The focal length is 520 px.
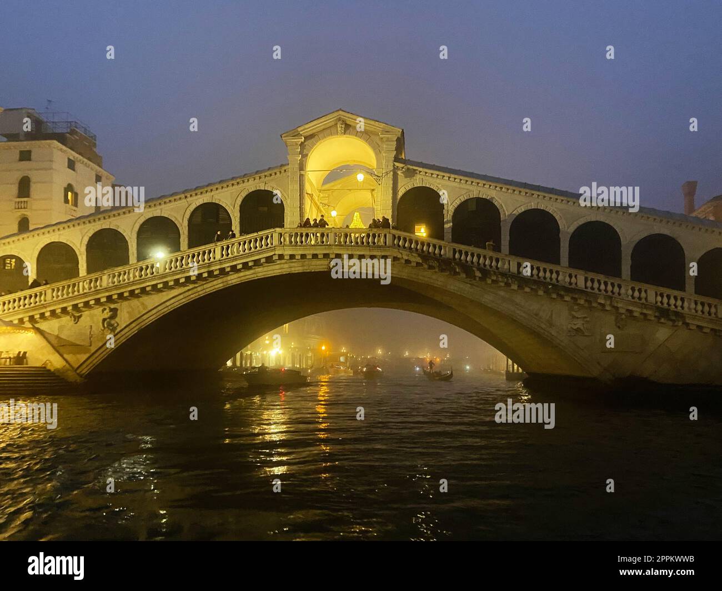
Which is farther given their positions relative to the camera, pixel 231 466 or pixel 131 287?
pixel 131 287

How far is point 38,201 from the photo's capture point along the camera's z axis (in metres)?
37.8

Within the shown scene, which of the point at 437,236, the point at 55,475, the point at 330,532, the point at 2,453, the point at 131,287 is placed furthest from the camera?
the point at 437,236

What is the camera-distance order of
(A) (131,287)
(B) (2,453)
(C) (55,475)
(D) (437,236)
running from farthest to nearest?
(D) (437,236) > (A) (131,287) > (B) (2,453) > (C) (55,475)

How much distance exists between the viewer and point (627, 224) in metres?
25.3

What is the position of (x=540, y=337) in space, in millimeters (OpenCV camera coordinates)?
(7762, 1841, 22625)

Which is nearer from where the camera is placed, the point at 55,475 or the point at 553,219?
the point at 55,475

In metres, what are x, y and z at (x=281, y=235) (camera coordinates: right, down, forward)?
(-3.38, -2.57, 22.28)

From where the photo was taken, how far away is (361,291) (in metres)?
27.3

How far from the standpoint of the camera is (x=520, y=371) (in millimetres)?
48750

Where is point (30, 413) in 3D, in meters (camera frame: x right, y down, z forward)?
(-11.41, 4.08, 18.05)

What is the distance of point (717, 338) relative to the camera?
67.4ft

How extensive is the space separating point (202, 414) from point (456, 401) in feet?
43.8

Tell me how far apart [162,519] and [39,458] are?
5.91m

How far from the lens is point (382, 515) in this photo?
7.98m

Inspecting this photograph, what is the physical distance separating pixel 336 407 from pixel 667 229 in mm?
17753

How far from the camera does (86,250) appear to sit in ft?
96.5

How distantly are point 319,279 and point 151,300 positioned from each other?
24.8 feet

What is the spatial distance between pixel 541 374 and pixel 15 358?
85.2ft

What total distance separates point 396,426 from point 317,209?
17.9 metres

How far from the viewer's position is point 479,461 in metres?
12.0

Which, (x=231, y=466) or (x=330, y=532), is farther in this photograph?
(x=231, y=466)

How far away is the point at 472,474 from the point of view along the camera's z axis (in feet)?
35.1
